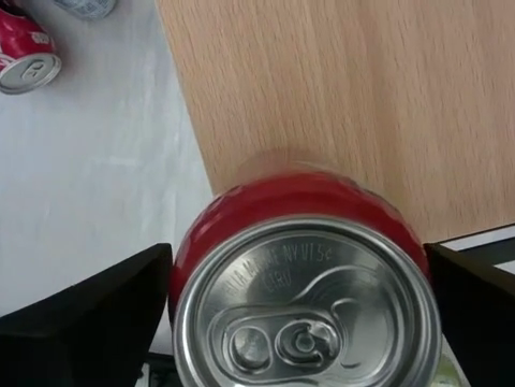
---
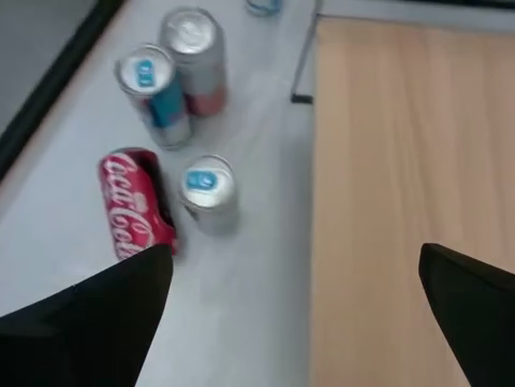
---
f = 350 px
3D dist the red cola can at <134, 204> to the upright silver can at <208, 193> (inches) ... 4.1
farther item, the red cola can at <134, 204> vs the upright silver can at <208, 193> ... red cola can
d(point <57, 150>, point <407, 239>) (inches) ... 15.7
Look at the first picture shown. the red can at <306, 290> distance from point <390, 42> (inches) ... 5.9
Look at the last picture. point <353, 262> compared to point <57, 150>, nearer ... point <353, 262>
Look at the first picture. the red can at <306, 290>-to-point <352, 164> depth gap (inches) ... 4.3
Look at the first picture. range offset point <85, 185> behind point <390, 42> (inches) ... 6.7
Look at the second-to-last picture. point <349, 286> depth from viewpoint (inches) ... 2.9
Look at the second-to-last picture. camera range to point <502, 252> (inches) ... 7.3
